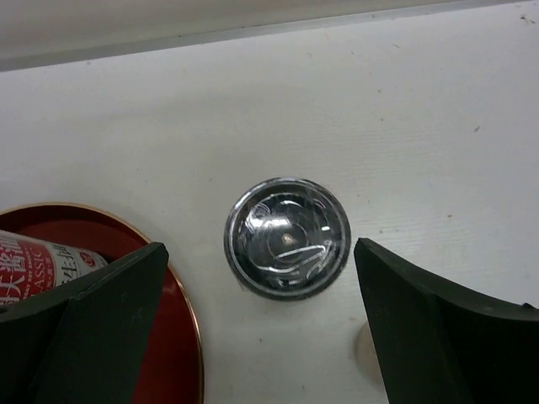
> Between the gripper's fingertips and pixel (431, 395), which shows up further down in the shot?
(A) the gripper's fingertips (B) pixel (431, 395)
B
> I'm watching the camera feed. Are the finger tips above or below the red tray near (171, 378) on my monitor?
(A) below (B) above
B
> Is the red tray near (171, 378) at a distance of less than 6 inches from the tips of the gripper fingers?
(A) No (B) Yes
A
